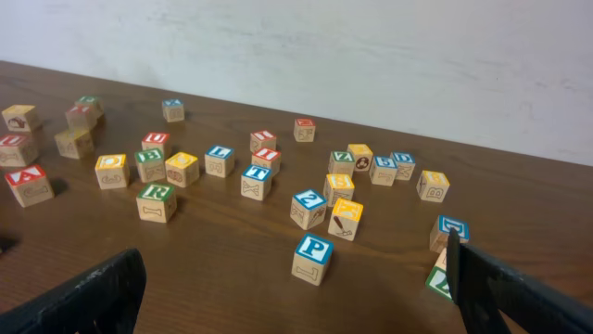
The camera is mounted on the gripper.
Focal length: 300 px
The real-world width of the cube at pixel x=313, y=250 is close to 32 millimeters.
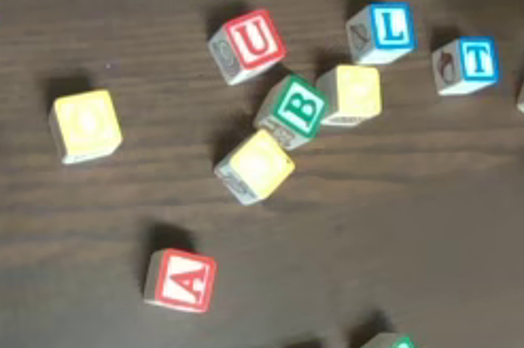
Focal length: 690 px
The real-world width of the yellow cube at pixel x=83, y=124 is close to 33 millimeters.
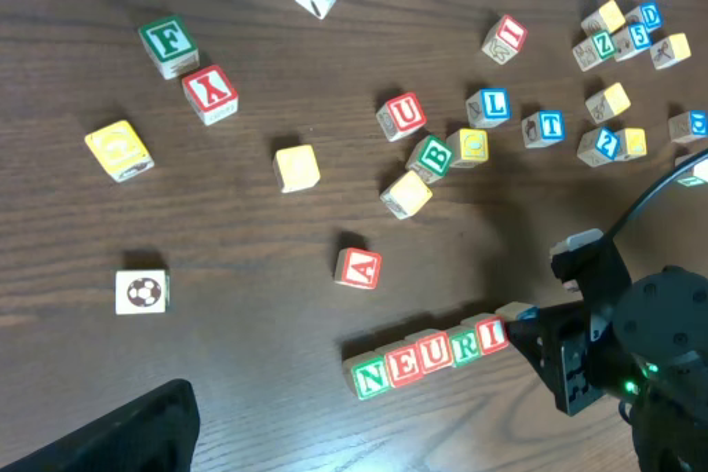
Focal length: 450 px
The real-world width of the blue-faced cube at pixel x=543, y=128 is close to 45 millimeters.
